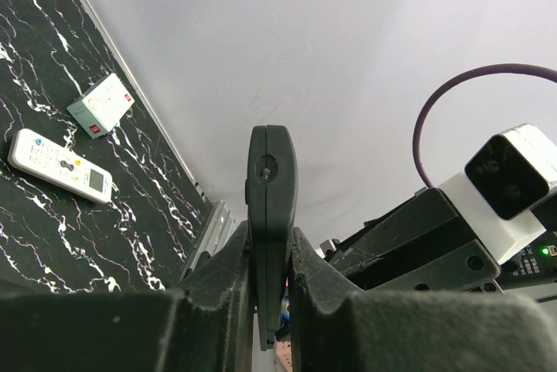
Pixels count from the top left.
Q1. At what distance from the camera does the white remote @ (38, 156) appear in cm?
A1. 37.8

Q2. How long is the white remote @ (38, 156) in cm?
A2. 13.1

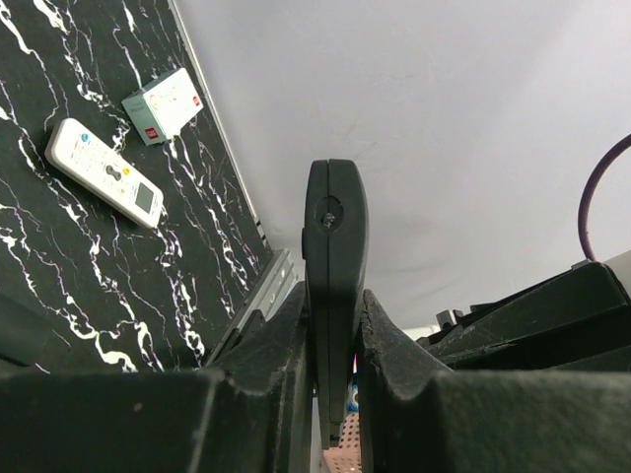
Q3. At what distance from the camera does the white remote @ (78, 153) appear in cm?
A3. 37.6

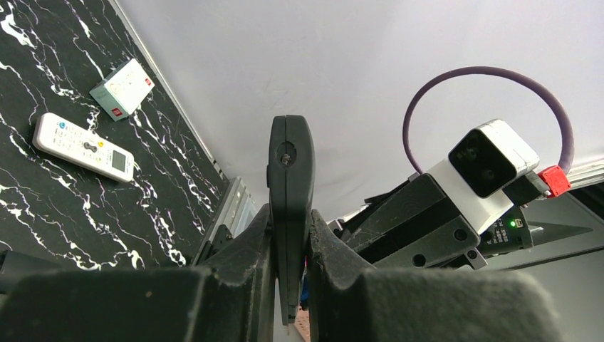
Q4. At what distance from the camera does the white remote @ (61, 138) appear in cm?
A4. 36.8

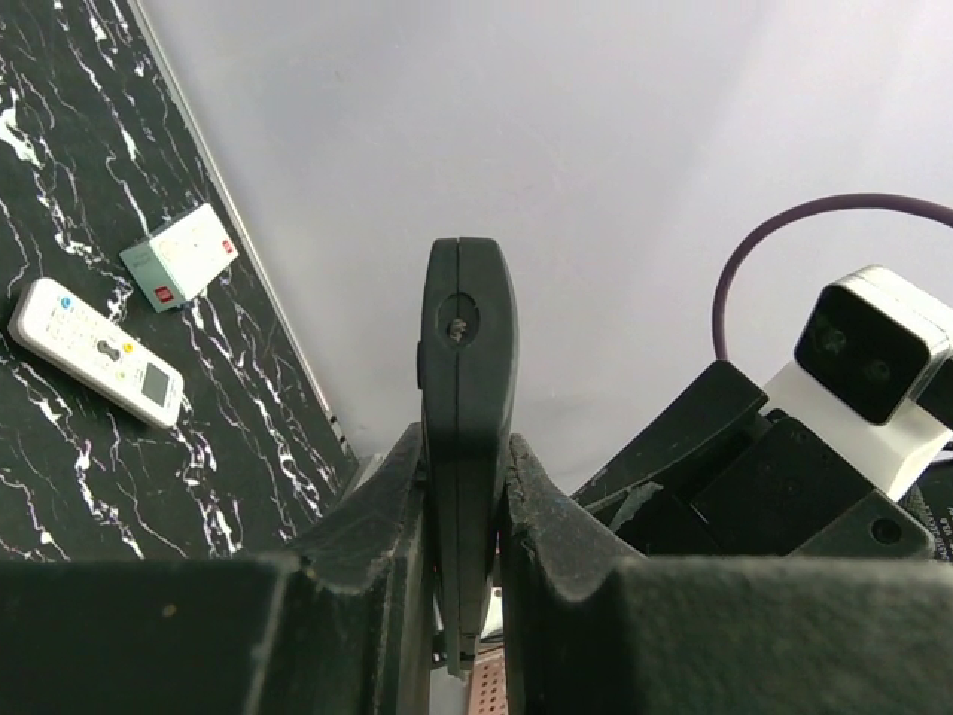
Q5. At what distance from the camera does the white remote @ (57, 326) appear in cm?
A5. 40.2

